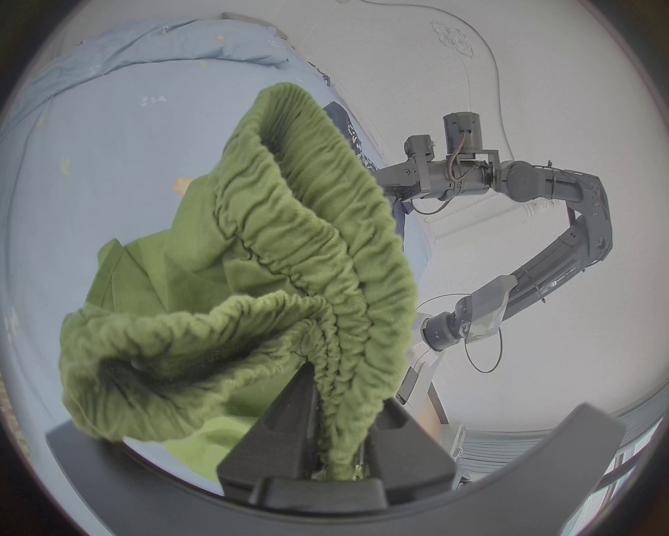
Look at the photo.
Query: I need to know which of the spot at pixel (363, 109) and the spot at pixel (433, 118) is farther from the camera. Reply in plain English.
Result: The spot at pixel (363, 109) is farther.
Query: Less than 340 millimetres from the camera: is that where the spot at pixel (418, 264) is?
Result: No.
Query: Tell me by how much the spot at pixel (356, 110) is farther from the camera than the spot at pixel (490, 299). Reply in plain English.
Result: Close to 368 millimetres.
